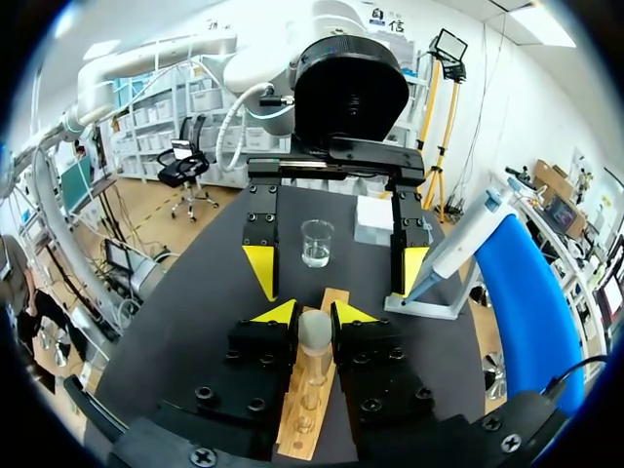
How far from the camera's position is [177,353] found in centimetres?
24.1

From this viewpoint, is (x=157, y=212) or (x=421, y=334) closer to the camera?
(x=421, y=334)

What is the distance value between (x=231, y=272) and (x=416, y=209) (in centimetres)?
38.2

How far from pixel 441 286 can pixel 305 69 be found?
1.583 feet

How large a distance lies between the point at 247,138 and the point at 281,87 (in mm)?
1748

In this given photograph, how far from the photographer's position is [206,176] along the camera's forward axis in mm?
2150

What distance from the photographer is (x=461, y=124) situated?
163.7 centimetres

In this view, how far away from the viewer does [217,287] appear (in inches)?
14.52

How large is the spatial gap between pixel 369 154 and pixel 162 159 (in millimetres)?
2682

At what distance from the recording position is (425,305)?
34.3 centimetres

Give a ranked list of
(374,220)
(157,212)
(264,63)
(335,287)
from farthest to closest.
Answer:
(157,212), (374,220), (335,287), (264,63)

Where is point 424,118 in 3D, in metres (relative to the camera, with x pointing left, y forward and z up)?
(-0.856, 1.296, 0.860)

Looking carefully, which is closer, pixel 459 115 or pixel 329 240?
pixel 329 240

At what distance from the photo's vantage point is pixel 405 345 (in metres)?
0.290

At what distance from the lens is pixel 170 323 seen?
11.11 inches

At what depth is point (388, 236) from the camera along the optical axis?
0.485 m

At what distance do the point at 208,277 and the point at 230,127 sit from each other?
182.5cm

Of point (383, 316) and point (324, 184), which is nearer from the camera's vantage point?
point (383, 316)

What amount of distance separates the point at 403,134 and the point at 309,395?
2.251 metres

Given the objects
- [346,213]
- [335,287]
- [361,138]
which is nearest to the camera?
[361,138]

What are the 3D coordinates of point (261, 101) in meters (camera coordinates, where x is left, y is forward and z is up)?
(0.049, 0.157, 0.114)

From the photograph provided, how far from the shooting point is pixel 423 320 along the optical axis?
0.330m

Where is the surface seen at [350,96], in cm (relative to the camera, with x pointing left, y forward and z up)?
(-1.9, 9.7, 7.4)
